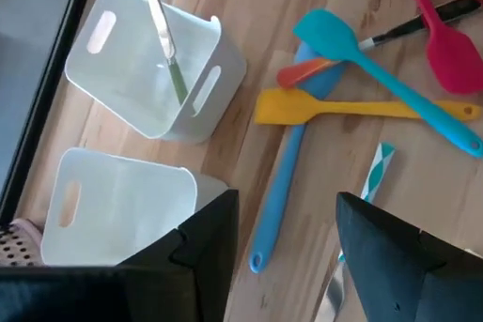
For alignment with the long light-blue utensil near [323, 31], would you move the gripper left or right? Answer in JSON.
Answer:
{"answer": "right"}
Alignment to the red spatula near [457, 63], two components please: lateral and vertical. Give it in meters. Answer in JSON. Use signs: + is right and down.
Answer:
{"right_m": 0.162, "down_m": -0.041}
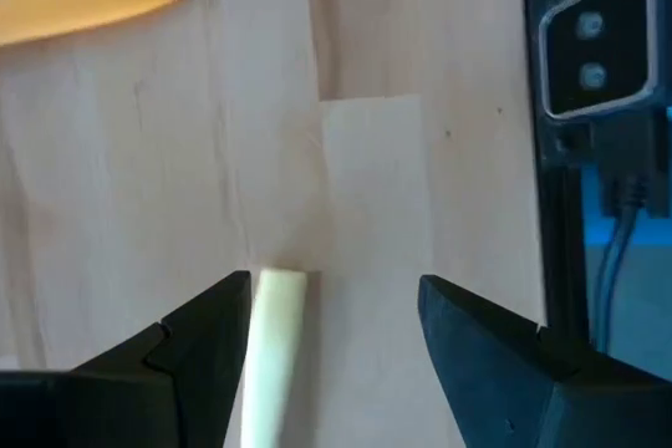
For alignment with the yellow spatula near [3, 23], would you move the gripper left or right? Answer in JSON.
Answer:
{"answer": "left"}
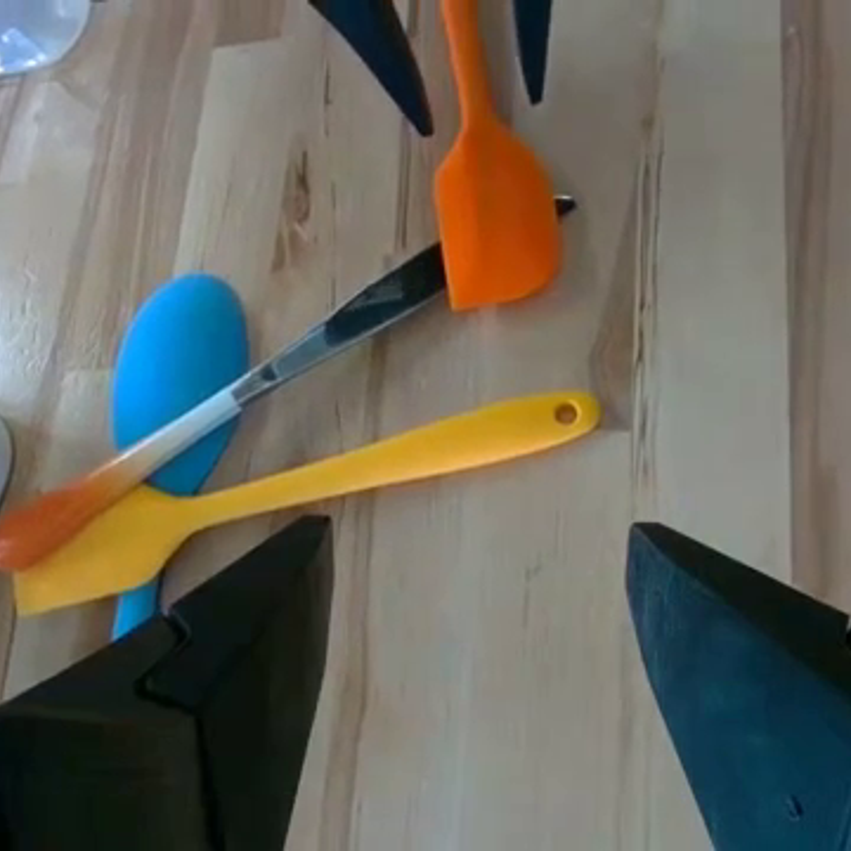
For alignment with the yellow spatula near [109, 559], would you move the gripper left or right? Answer in JSON.
Answer:
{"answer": "left"}
